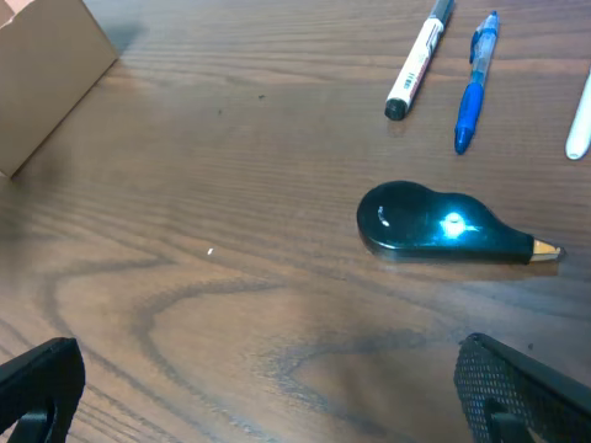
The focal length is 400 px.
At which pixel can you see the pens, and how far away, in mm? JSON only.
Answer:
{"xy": [475, 83], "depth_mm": 274}

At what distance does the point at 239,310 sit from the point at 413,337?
0.10 meters

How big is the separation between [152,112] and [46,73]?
12.1 cm

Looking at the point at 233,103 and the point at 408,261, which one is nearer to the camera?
the point at 408,261

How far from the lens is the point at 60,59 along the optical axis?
39.1cm

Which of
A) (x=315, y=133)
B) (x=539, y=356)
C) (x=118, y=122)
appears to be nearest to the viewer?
(x=539, y=356)

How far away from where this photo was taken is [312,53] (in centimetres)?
35.9

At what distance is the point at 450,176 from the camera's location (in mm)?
249

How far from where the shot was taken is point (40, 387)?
0.250 feet

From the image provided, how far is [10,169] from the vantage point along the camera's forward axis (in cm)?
37.2

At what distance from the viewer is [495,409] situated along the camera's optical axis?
0.269ft

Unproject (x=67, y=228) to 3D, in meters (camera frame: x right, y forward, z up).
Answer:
(-0.186, 0.311, -0.006)

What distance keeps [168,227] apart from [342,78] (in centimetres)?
18.4

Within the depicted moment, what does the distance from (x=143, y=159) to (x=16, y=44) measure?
16.9cm

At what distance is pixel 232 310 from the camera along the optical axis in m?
0.23

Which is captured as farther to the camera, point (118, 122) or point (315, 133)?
point (118, 122)

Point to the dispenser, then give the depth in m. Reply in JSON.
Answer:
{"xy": [441, 228], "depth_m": 0.211}

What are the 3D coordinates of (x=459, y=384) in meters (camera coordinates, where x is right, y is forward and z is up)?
(0.039, 0.098, -0.039)

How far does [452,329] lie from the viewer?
20.0cm
